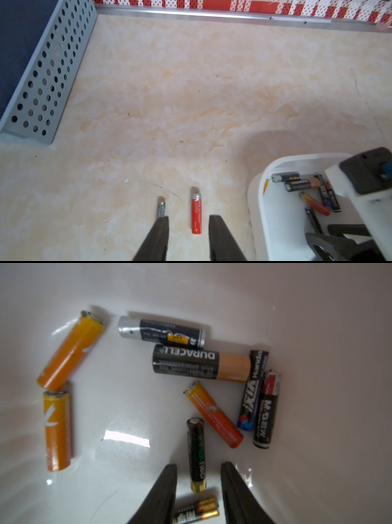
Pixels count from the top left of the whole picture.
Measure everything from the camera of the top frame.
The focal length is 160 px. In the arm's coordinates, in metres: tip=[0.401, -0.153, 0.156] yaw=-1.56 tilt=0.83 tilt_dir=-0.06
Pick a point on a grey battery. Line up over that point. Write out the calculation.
Grey battery: pixel (160, 209)
Spot straight below the gripper: (179, 208)
Gap right in the image ≈ -0.025 m
Gap up in the image ≈ -0.002 m
Image right, in the arm's axes = (cos(yaw), sin(yaw)) = (cos(-1.56), sin(-1.56)) = (0.011, -1.000)
Image up, in the arm's axes = (-sin(yaw), cos(yaw)) = (1.000, 0.011)
Move = gap right × image right + gap up × image up = -0.025 × (0.011, -1.000) + (-0.002) × (1.000, 0.011) = (-0.002, 0.025) m
Goal = tip + move = (0.401, -0.153) + (-0.002, 0.025) = (0.399, -0.128) m
Length of the move = √((-0.002)² + 0.025²) = 0.025 m
Lined up before moving (within 0.02 m)? 0.025 ≥ 0.02, so no
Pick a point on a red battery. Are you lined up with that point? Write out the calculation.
Red battery: pixel (196, 214)
Spot straight below the gripper: (179, 208)
Gap right in the image ≈ 0.024 m
Gap up in the image ≈ -0.006 m
Image right, in the arm's axes = (cos(yaw), sin(yaw)) = (cos(-1.56), sin(-1.56)) = (0.011, -1.000)
Image up, in the arm's axes = (-sin(yaw), cos(yaw)) = (1.000, 0.011)
Move = gap right × image right + gap up × image up = 0.024 × (0.011, -1.000) + (-0.006) × (1.000, 0.011) = (-0.006, -0.024) m
Goal = tip + move = (0.401, -0.153) + (-0.006, -0.024) = (0.395, -0.177) m
Length of the move = √((-0.006)² + (-0.024)²) = 0.025 m
Lined up (within 0.02 m)? 0.025 ≥ 0.02, so no
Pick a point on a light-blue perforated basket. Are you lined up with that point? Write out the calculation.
Light-blue perforated basket: pixel (47, 73)
Spot straight below the gripper: (179, 208)
Gap right in the image ≈ -0.187 m
Gap up in the image ≈ 0.165 m
Image right, in the arm's axes = (cos(yaw), sin(yaw)) = (cos(-1.56), sin(-1.56)) = (0.011, -1.000)
Image up, in the arm's axes = (-sin(yaw), cos(yaw)) = (1.000, 0.011)
Move = gap right × image right + gap up × image up = -0.187 × (0.011, -1.000) + 0.165 × (1.000, 0.011) = (0.163, 0.189) m
Goal = tip + move = (0.401, -0.153) + (0.163, 0.189) = (0.564, 0.036) m
Length of the move = √(0.163² + 0.189²) = 0.250 m
Lined up (within 0.02 m)? 0.250 ≥ 0.02, so no
